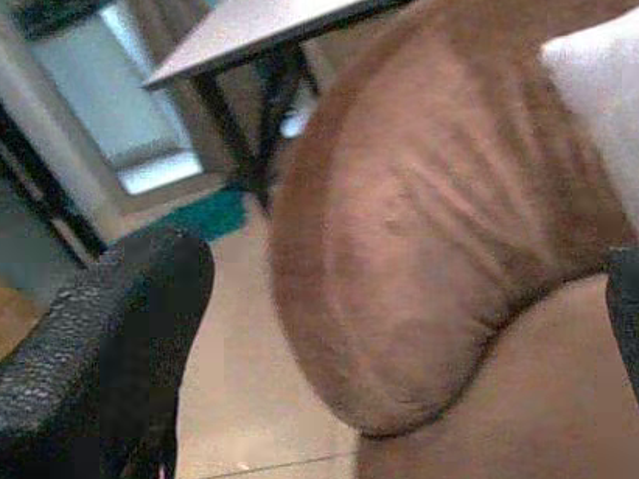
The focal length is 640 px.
> What's the camera's distance to the surface at <417, 439>? In inches, please. Digits only.
26.2
> What's the camera's distance to the surface at <118, 304>? In inches, please. Digits only.
2.8
> What's the camera's distance to the surface at <120, 333>? In inches, please. Digits only.
2.8
> What's the camera's distance to the surface at <392, 467>? In inches, please. Digits only.
25.9
> What's the camera's distance to the surface at <538, 11>? In inches, please. Digits only.
26.4
